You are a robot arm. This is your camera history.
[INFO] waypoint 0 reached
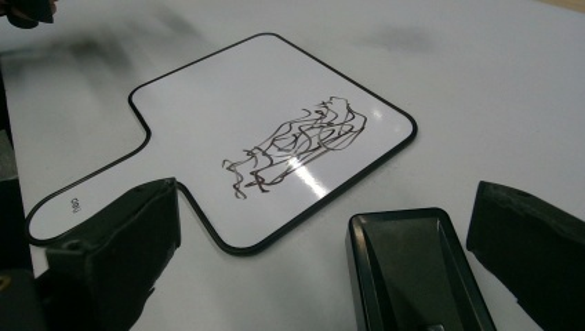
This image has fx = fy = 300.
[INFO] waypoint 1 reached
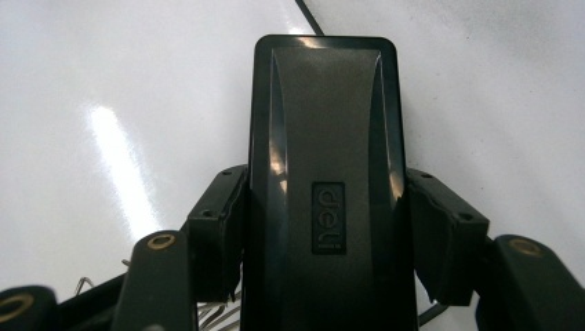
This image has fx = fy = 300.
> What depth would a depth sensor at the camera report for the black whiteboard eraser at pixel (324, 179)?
0.081 metres
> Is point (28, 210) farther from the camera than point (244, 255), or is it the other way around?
Point (28, 210)
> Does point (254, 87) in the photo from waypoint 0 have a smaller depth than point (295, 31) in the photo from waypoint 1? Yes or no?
No
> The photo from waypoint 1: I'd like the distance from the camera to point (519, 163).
0.130 metres
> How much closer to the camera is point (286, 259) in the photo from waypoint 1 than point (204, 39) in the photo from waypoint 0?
0.256 metres
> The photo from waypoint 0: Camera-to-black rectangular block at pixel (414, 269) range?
0.131 metres
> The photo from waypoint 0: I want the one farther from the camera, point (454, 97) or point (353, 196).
Point (454, 97)
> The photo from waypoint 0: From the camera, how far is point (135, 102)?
0.265 metres
